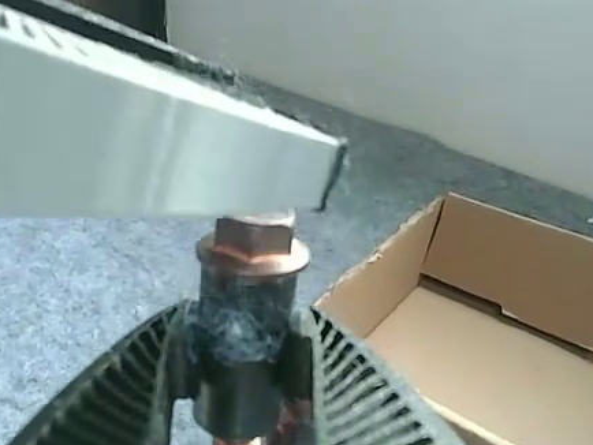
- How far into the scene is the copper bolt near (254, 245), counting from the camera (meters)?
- It's about 0.101 meters away.
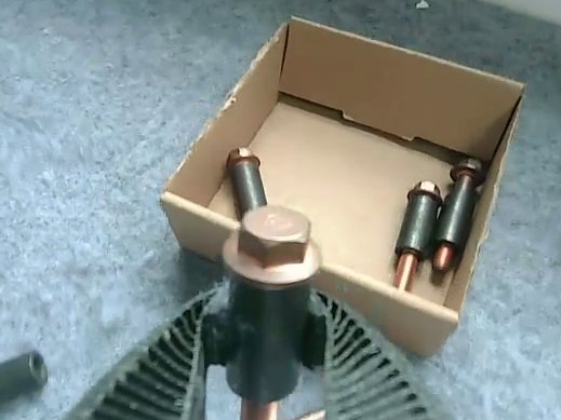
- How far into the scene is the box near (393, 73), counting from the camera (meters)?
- It's about 0.297 meters away.
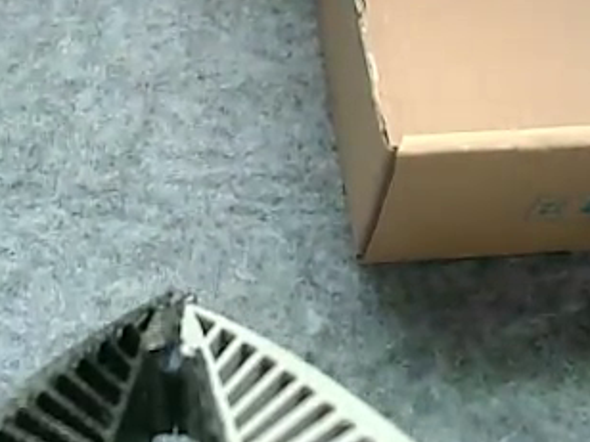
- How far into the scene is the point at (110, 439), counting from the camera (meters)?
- It's about 0.099 meters away.
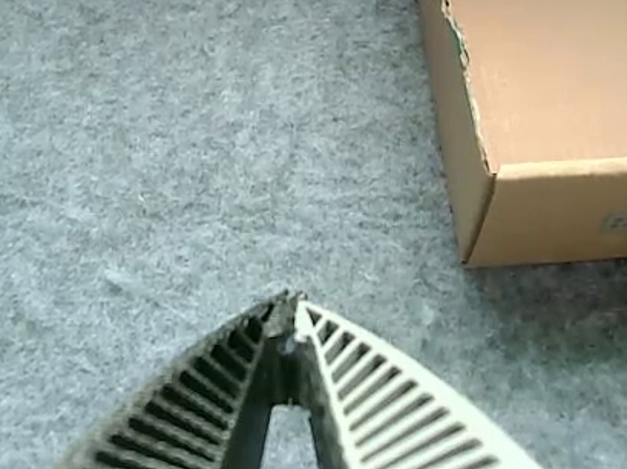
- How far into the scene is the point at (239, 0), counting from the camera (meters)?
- It's about 0.256 meters away.
